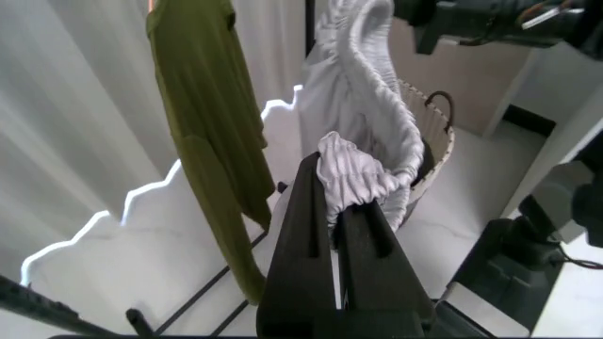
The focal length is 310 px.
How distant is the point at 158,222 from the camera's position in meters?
1.240

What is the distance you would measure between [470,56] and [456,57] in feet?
0.193

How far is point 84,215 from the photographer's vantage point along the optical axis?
1.183m

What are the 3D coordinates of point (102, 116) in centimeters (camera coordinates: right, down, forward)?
(-67.6, -18.0, 103.4)

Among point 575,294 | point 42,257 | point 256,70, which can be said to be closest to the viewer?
point 575,294

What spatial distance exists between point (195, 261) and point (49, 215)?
21.32 inches

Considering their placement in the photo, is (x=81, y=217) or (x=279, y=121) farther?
(x=279, y=121)

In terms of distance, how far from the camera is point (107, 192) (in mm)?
1191

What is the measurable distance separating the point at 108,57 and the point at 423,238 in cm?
125.7

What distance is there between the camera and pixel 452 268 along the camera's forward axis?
42.43 inches

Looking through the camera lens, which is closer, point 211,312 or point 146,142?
point 211,312

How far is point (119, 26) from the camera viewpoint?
0.928 m

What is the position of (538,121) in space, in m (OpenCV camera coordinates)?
(1.151, -0.226, 1.454)

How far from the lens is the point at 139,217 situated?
1.259 metres

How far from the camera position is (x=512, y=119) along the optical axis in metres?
1.521

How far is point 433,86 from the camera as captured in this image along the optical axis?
1524mm

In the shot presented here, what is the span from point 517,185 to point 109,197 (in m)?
1.685

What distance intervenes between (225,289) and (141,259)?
357 millimetres

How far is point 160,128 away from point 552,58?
166.3cm

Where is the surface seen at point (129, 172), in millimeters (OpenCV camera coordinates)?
(-693, 16, 1234)

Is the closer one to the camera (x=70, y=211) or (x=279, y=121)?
(x=70, y=211)

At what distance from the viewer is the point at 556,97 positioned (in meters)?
1.343

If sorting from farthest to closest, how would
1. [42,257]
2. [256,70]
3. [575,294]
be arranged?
1. [256,70]
2. [42,257]
3. [575,294]
